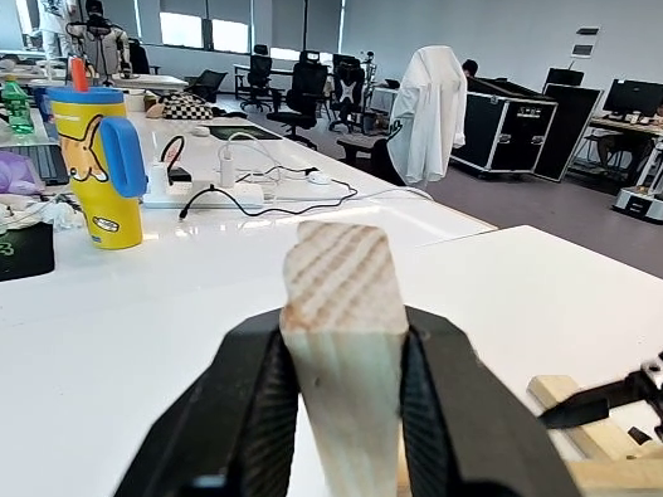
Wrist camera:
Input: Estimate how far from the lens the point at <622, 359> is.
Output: 418 mm
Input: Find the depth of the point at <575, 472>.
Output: 140 mm
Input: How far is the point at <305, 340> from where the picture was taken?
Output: 72 mm
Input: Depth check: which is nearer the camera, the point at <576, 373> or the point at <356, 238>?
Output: The point at <356, 238>
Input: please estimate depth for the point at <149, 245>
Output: 599 mm
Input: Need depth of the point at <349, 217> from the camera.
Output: 780 mm
